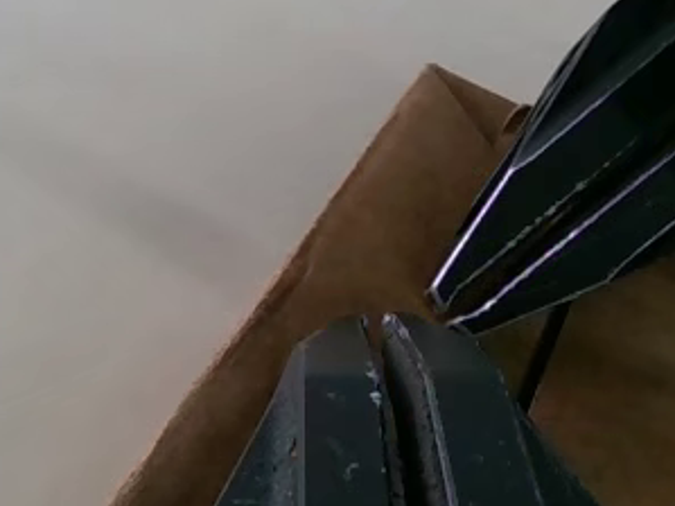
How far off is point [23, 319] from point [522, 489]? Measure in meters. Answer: roughly 0.111 m
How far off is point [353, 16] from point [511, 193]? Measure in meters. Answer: roughly 0.134 m
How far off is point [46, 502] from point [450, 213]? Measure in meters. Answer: roughly 0.074 m
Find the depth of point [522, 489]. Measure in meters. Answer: The camera is 0.064 m from point [522, 489].
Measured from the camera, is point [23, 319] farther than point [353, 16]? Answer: Nope.
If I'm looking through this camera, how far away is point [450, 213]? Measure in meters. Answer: Looks like 0.125 m.
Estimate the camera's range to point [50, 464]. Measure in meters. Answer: It's roughly 0.136 m from the lens.
